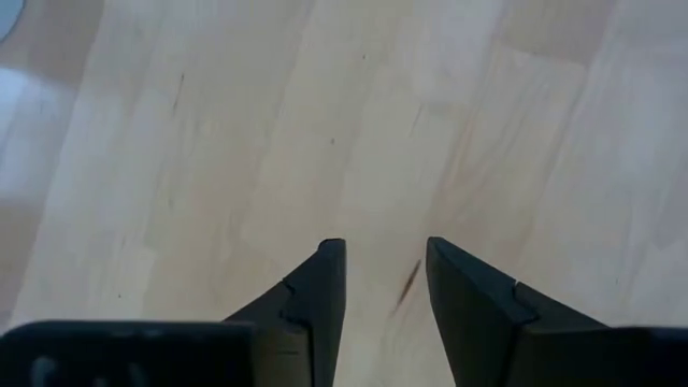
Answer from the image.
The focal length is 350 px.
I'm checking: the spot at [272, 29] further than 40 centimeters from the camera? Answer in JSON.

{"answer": false}

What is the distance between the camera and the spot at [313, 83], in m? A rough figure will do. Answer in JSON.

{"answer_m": 0.19}

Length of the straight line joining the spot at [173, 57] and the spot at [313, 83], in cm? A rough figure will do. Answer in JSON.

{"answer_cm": 9}

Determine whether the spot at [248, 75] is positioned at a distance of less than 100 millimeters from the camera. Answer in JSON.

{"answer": false}

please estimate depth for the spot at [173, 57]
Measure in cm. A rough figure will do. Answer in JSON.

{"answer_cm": 21}

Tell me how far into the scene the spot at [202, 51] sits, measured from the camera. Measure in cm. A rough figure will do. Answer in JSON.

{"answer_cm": 20}

